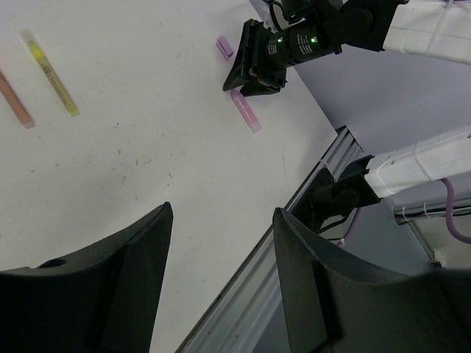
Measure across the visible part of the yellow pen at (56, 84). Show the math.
Real size ≈ 12.4 cm
Opposite edges: (23, 30), (75, 114)
Apparent size = sqrt((75 - 23)^2 + (114 - 30)^2) = 99 px
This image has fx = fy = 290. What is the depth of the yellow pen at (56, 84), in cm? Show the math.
Distance = focal length * real size / apparent size = 290 * 12.4 / 99 = 36.3 cm
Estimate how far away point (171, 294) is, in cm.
38.6
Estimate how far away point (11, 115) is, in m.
0.332
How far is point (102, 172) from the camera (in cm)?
37.5
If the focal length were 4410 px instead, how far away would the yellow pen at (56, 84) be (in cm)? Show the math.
Distance = focal length * real size / apparent size = 4410 * 12.4 / 99 = 552.4 cm
